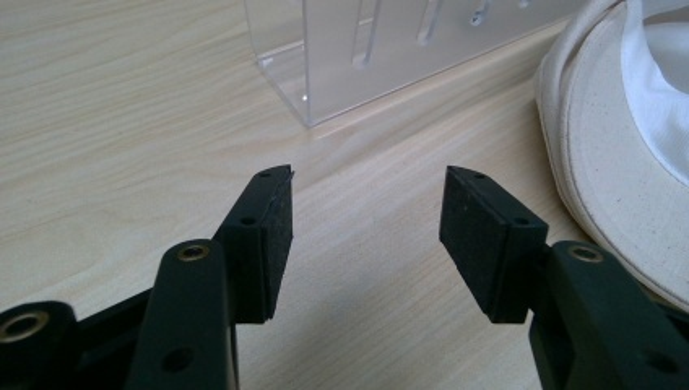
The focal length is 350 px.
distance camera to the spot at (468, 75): 21 cm
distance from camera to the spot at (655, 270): 14 cm
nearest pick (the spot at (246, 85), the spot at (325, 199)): The spot at (325, 199)
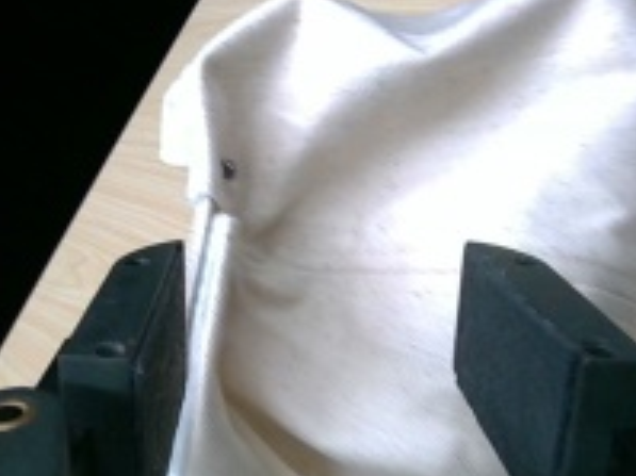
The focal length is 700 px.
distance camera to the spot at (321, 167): 17 cm
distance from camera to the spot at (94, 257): 55 cm
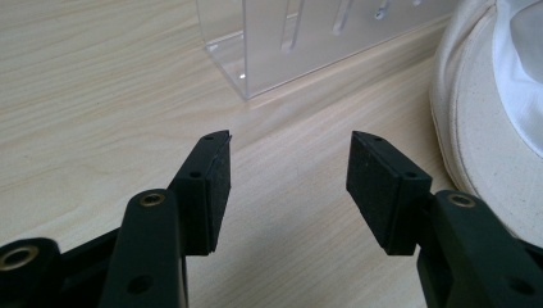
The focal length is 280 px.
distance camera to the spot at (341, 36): 18 cm
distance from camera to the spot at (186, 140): 16 cm
